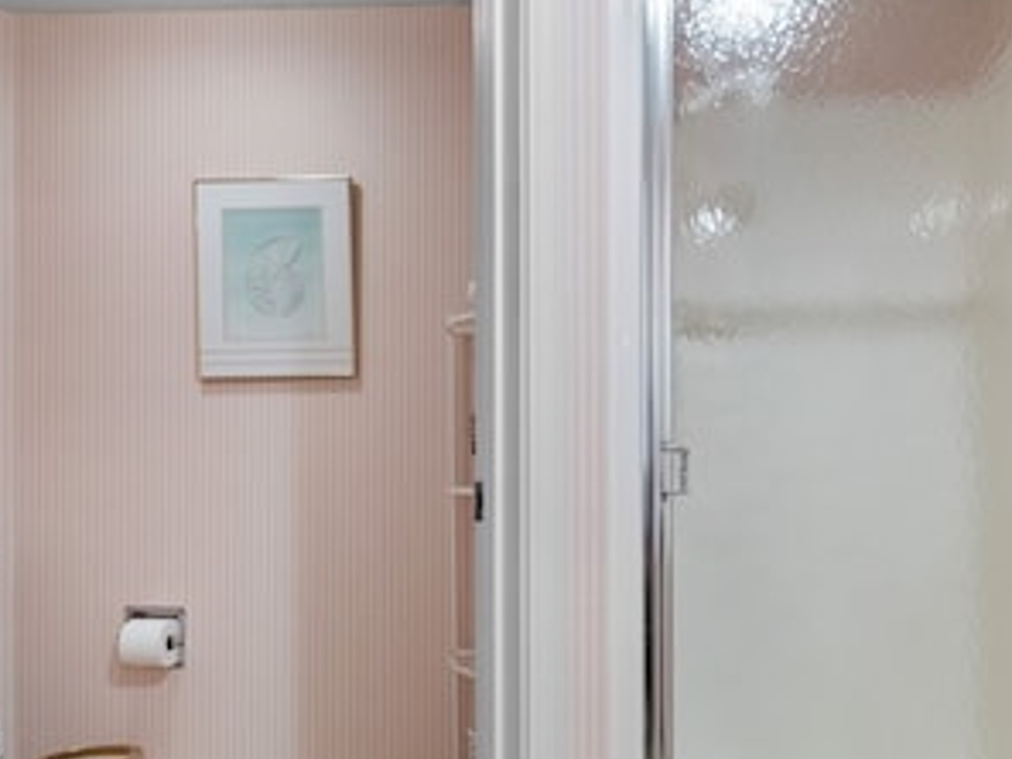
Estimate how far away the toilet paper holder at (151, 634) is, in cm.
244.9
